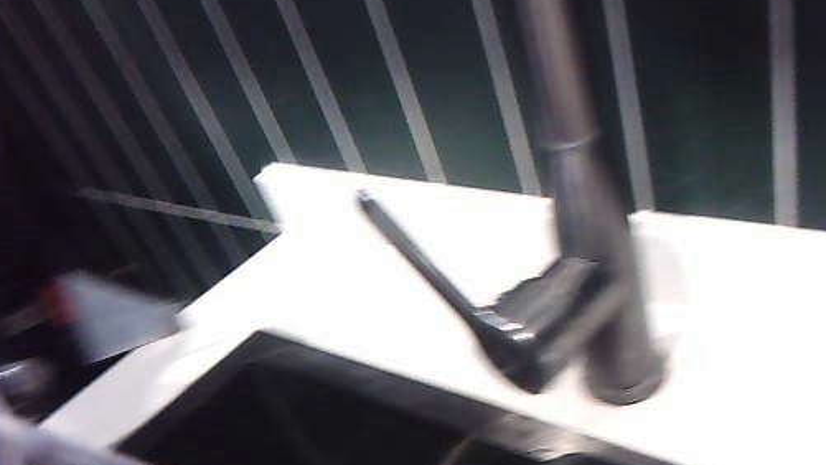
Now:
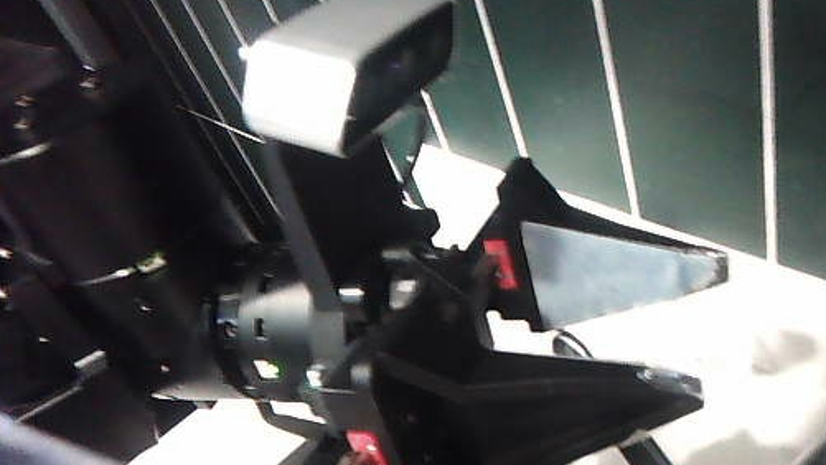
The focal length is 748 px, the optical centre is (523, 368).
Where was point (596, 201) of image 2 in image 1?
[410, 179]
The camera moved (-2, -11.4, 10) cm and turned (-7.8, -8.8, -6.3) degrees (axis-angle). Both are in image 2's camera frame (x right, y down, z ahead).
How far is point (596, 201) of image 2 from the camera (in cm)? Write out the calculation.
Same point in image 1: (410, 179)
Lens distortion: small
With the camera's turn undone = (410, 179) rotated by (7.8, 8.8, 6.3) degrees = (551, 63)
Parallax in y = 63 - 201 = -138 px
Pixels from centre = 63 - 368 = -305 px
Depth = (focal length · move down - pixels from centre · move ahead) / parallax = (748 · (-11.4) - (-305) · 10) / (-138) = (-8527.2 - (-3050)) / (-138) = -5477.2 / (-138) = 39.7 cm
